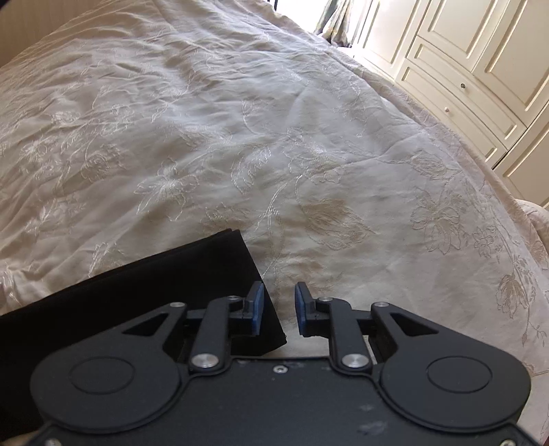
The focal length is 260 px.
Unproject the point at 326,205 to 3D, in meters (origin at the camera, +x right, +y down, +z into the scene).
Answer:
(0.042, -0.020, 0.243)

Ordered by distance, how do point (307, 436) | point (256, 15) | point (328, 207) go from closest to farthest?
1. point (307, 436)
2. point (328, 207)
3. point (256, 15)

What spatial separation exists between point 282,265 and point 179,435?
0.175m

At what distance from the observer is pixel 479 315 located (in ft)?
0.620

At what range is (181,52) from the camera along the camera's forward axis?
40.1 centimetres

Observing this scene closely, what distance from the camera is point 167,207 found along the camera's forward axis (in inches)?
8.44

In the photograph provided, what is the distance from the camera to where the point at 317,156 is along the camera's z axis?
0.906 feet

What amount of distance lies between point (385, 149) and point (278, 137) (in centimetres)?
13.8

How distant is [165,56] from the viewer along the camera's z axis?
0.398 meters

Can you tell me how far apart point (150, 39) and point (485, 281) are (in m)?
0.797

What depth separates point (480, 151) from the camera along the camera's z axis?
111.0 centimetres

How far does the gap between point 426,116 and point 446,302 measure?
0.386 meters

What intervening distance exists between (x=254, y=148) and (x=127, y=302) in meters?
0.200

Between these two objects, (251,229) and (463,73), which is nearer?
(251,229)

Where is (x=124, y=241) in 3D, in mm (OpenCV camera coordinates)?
(-138, 13, 192)

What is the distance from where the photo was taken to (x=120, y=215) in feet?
0.676

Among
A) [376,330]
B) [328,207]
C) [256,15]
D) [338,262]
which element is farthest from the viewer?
[256,15]

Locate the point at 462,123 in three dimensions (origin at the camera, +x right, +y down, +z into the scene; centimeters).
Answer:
(105.2, -60.4, 114.3)

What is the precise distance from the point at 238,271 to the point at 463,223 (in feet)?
0.804

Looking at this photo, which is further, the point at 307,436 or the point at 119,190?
the point at 119,190

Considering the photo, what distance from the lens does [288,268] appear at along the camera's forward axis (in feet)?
0.675

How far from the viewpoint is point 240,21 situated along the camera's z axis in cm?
53.7

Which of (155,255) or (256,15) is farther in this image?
(256,15)
